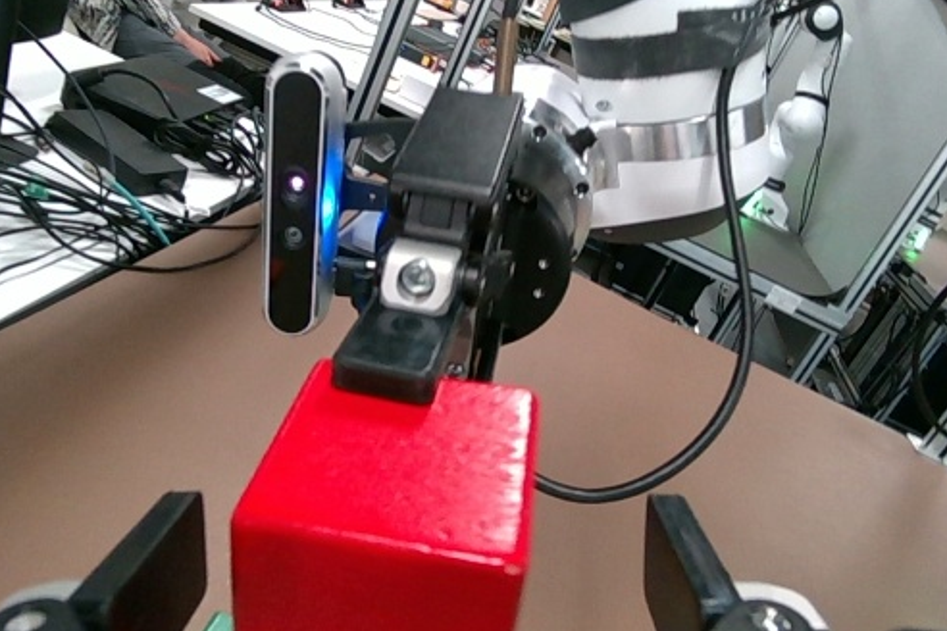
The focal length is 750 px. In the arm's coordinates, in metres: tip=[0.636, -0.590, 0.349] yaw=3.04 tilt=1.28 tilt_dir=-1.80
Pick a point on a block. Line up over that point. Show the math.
Block: pixel (383, 537)
Going straight down, the gripper lands at: (428, 509)
Offset right in the picture ≈ -0.012 m
Offset up in the picture ≈ -0.023 m
Picture right, in the arm's axes = (cos(yaw), sin(yaw)) = (cos(3.04), sin(3.04)) = (-0.995, 0.101)
Picture up, in the arm's axes = (-sin(yaw), cos(yaw)) = (-0.101, -0.995)
Move = offset right · picture right + offset up · picture up = -0.012 · (-0.995, 0.101) + (-0.023) · (-0.101, -0.995) = (0.014, 0.022) m
New position = tip + move = (0.636, -0.590) + (0.014, 0.022) = (0.650, -0.568) m
Length of the move = √(0.014² + 0.022²) = 0.026 m
Lined up to begin with (within 0.02 m)? 0.026 ≥ 0.02, so no
